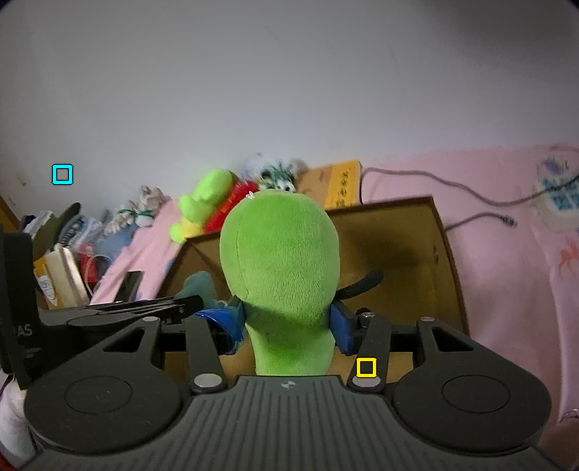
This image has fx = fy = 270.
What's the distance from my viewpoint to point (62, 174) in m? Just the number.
0.807
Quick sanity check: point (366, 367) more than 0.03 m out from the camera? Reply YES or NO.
YES
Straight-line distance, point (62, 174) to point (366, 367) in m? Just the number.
1.258
